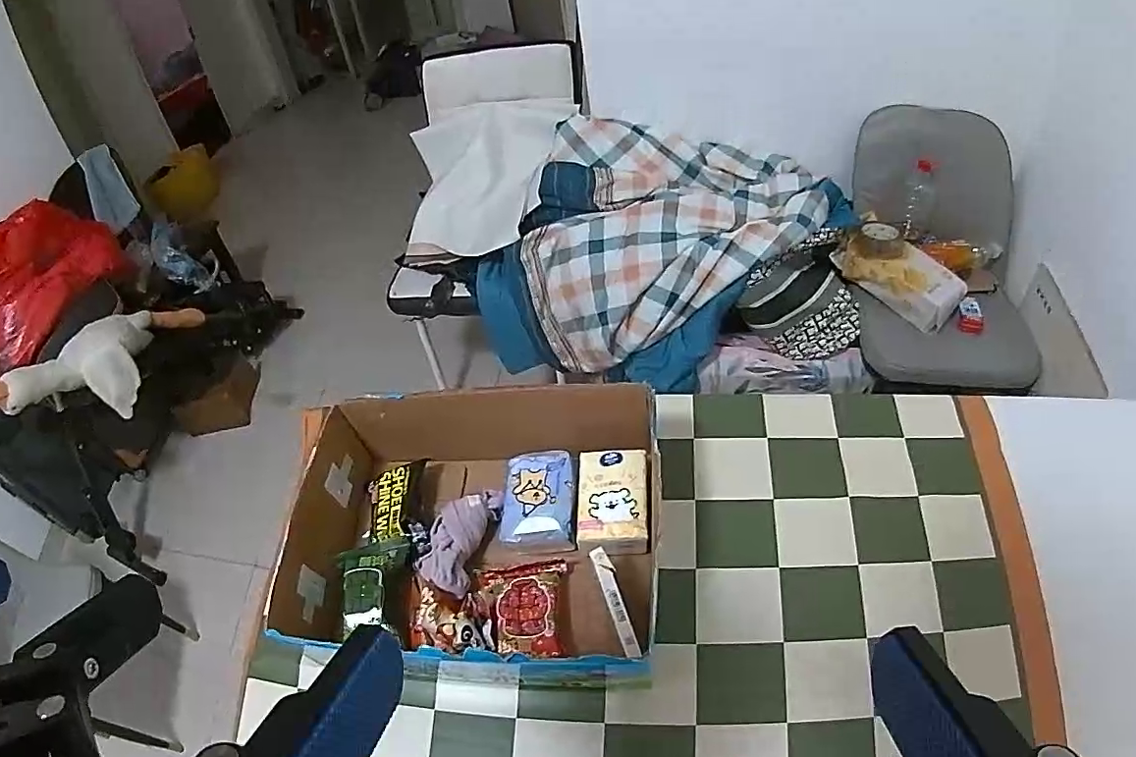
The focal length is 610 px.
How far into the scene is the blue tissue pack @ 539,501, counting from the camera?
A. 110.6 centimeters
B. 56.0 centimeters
B.
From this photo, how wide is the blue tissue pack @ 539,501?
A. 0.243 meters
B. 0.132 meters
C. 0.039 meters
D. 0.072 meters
D.
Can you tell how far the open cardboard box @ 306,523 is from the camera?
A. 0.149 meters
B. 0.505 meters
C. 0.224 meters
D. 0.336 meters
B.
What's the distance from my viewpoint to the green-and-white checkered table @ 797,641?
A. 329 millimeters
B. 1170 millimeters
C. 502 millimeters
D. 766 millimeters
C.
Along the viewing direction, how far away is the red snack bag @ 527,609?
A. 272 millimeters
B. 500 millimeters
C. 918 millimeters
B.
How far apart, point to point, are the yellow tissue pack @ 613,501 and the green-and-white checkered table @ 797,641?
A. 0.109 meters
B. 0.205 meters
B.
